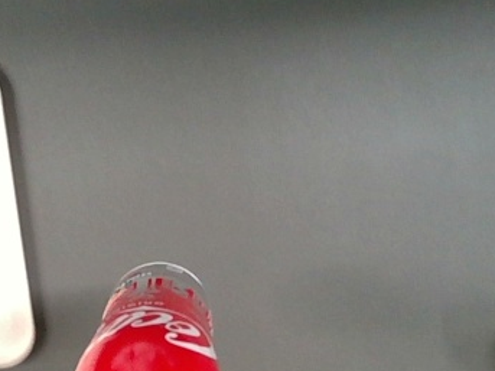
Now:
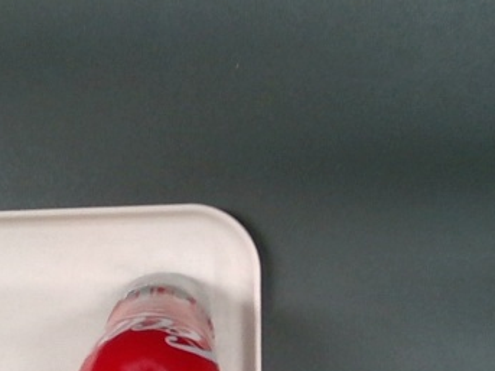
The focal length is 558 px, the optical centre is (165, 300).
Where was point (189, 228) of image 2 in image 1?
out of view
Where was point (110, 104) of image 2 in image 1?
out of view
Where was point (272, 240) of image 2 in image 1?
[7, 78]
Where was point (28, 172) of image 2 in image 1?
out of view
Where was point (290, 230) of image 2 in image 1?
[17, 71]
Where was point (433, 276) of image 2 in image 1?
[107, 95]
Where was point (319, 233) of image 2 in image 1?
[35, 71]
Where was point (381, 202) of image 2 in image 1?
[70, 49]
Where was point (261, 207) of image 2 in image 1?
out of view
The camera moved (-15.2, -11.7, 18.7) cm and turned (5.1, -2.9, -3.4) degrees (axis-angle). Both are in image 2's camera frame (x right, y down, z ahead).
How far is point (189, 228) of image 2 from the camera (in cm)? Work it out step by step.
Same point in image 1: out of view, so can't triangulate
Depth ≈ 28.9 cm
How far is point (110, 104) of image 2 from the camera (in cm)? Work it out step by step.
Same point in image 1: out of view, so can't triangulate
Depth ≈ 28.7 cm
